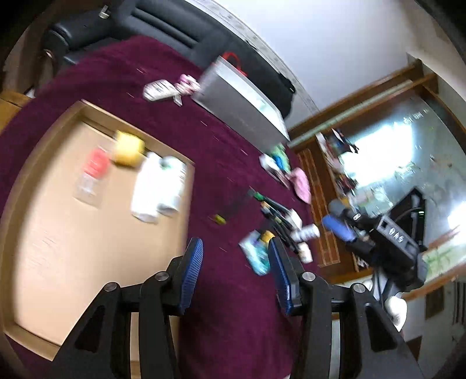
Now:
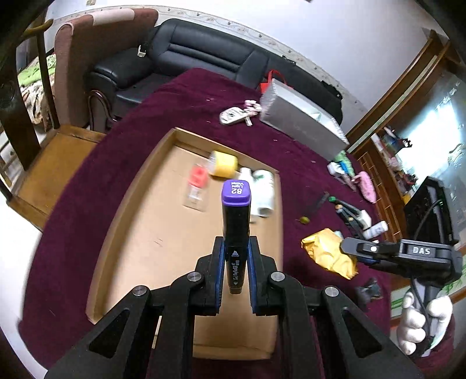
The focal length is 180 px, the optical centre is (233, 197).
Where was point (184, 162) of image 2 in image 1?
[86, 143]
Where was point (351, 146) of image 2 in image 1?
[292, 142]
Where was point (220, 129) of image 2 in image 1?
[141, 106]
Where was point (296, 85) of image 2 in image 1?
[249, 71]
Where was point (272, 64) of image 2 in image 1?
[232, 47]
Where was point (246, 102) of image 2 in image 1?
[182, 77]
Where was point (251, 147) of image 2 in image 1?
[172, 128]
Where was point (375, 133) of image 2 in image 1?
[321, 133]
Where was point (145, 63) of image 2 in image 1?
[104, 26]
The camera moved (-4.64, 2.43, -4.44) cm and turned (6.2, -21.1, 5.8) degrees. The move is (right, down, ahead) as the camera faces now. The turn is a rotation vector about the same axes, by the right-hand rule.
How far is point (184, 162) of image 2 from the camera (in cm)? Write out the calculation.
Match in image 1: (86, 143)
Lens distortion: too large to triangulate
Depth ≈ 28.8 cm
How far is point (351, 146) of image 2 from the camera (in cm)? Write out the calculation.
Match in image 1: (292, 142)
Lens distortion: too large to triangulate
Depth ≈ 148.6 cm
